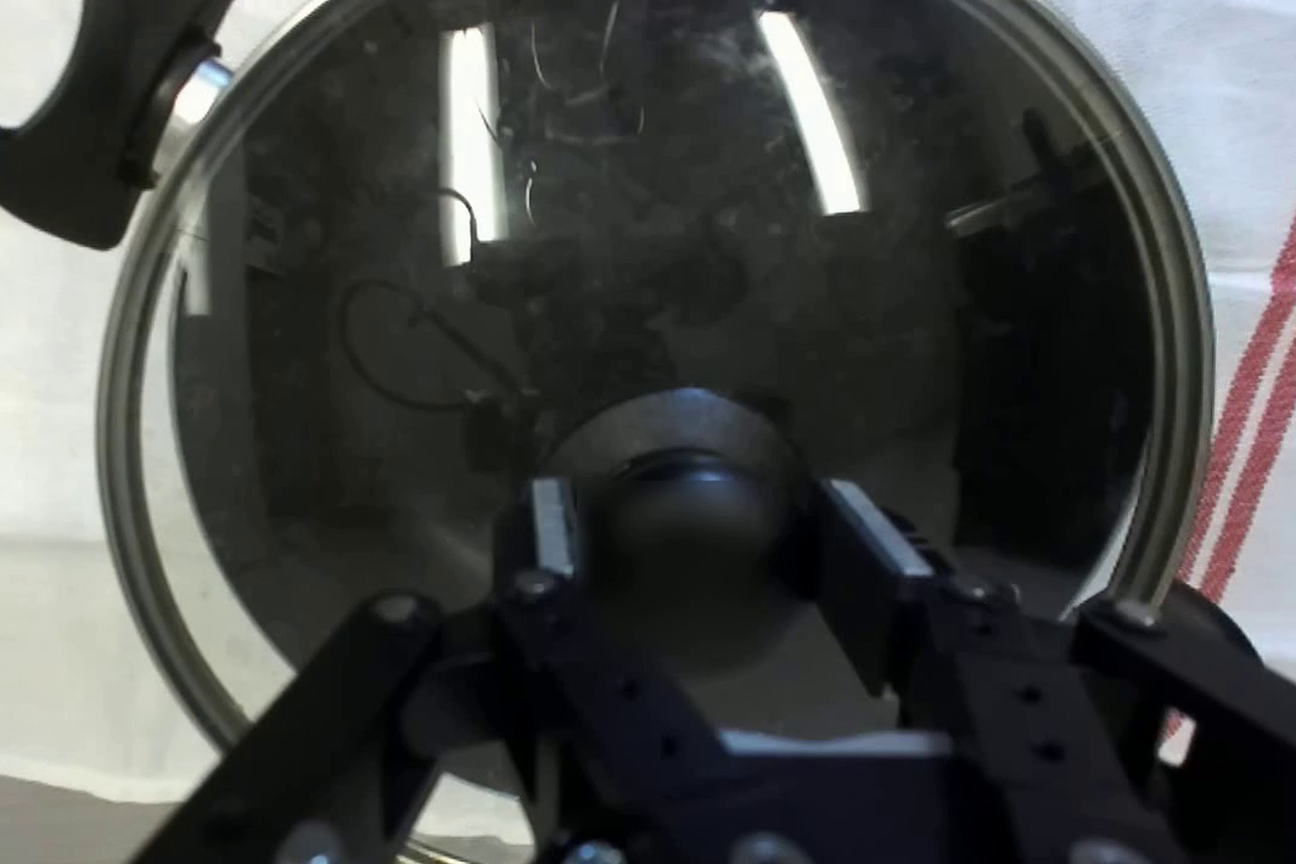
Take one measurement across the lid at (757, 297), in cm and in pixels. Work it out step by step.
True size: about 24.5 cm
Edges: (104, 398), (1189, 231)
Apparent size = sqrt((1189 - 104)^2 + (398 - 231)^2) = 1098 px
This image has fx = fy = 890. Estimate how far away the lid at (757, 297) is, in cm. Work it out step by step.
Depth = focal length * true size / apparent size = 890 * 24.5 / 1098 = 19.9 cm
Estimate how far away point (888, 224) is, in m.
0.196
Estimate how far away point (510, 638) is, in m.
0.118
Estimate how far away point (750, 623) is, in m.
0.159
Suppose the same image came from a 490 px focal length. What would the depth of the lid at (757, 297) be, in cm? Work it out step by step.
Depth = focal length * true size / apparent size = 490 * 24.5 / 1098 = 10.9 cm
